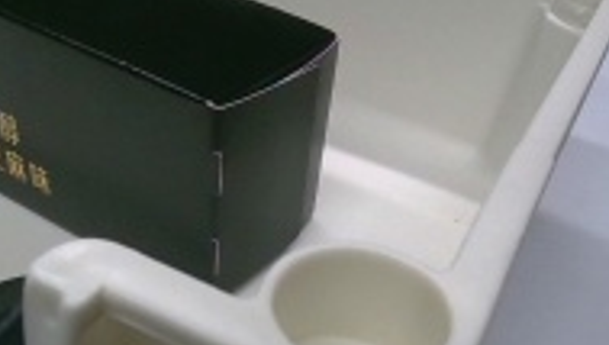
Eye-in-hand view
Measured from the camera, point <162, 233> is 6.3 in away.
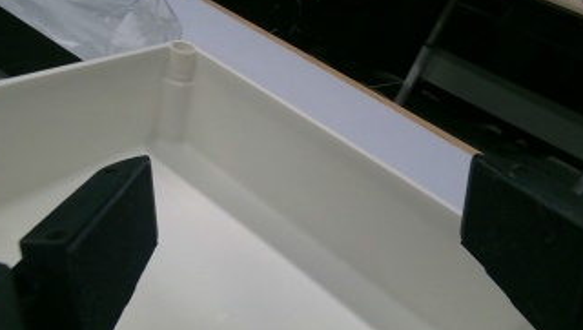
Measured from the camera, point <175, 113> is 11.6 in away.
